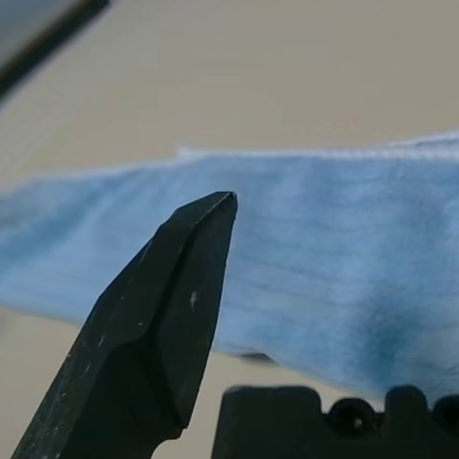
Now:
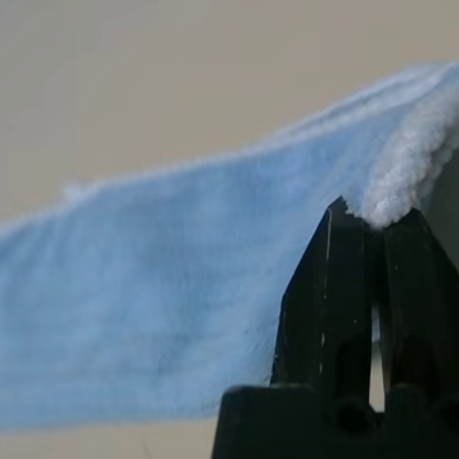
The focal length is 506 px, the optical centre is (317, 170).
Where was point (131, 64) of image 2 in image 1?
[269, 74]
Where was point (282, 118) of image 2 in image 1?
[375, 142]
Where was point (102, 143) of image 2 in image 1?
[222, 126]
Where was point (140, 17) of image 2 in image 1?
[290, 41]
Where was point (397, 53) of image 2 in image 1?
out of view
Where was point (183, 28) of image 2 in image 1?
[321, 57]
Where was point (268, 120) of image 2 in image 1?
[363, 140]
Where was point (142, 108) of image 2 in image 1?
[264, 108]
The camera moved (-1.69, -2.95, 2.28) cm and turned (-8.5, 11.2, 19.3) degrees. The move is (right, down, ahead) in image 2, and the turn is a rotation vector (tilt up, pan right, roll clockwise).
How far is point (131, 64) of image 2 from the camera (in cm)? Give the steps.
Same point in image 1: (269, 74)
Lens distortion: small
With the camera's turn undone = (269, 74) rotated by (8.5, -11.2, -19.3) degrees = (118, 29)
Disparity in y = 29 - 64 = -35 px
Pixels from centre = 29 - 170 = -141 px
Depth = (focal length × move down - pixels from centre × move ahead) / disparity = (506 × (-2.95) - (-141) × 2.28) / (-35) = (-1492.7 - (-321.48)) / (-35) = -1171.22 / (-35) = 33.5 cm
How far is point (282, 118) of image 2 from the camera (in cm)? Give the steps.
Same point in image 1: (375, 142)
Lens distortion: small
With the camera's turn undone = (375, 142) rotated by (8.5, -11.2, -19.3) degrees = (252, 65)
Disparity in y = 65 - 118 = -53 px
Pixels from centre = 65 - 170 = -105 px
Depth = (focal length × move down - pixels from centre × move ahead) / disparity = (506 × (-2.95) - (-105) × 2.28) / (-53) = (-1492.7 - (-239.4)) / (-53) = -1253.3 / (-53) = 23.6 cm
